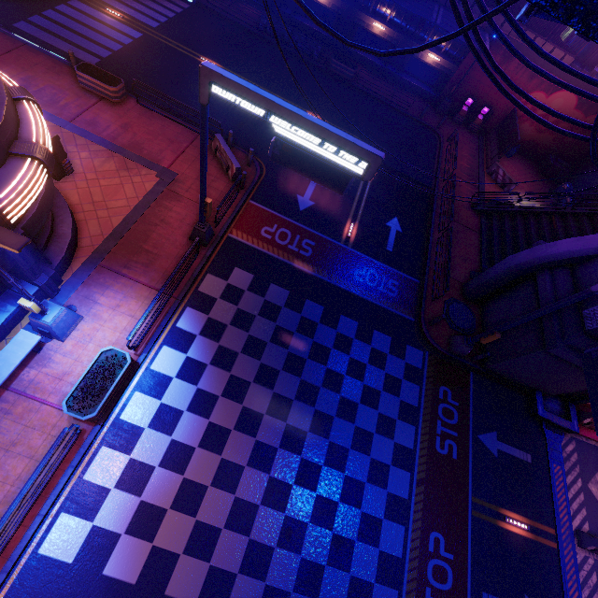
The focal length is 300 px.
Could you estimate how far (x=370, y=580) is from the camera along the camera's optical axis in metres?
10.1

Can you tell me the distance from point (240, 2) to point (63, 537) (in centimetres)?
3250

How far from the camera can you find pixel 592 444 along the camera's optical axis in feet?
50.6

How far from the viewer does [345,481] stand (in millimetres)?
11203

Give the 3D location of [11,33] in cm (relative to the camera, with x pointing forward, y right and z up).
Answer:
(1595, -1532, 1418)

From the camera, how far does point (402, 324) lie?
15.2 meters

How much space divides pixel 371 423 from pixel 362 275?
7.33 m

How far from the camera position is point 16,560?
7.88 metres

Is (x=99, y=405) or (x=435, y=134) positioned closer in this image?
(x=99, y=405)

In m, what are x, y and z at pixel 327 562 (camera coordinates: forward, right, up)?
(9.95, 0.95, -8.76)

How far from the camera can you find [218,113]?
717 inches

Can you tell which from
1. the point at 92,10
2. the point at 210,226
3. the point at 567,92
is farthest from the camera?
the point at 567,92

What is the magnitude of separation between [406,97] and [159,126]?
2127cm

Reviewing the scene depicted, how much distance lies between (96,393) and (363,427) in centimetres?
972

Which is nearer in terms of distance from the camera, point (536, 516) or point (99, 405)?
point (99, 405)

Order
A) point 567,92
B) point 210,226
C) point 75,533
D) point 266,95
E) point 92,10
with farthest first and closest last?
point 567,92 > point 92,10 > point 210,226 > point 75,533 > point 266,95

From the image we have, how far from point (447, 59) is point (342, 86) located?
29.0 ft

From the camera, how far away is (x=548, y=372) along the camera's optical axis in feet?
45.1

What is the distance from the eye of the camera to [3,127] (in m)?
7.43

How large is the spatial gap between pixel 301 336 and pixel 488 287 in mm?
10441

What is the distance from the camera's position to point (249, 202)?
1584 centimetres

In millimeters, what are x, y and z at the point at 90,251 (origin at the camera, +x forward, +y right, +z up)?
(12016, -8392, 1896)

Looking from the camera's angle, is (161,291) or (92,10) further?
(92,10)
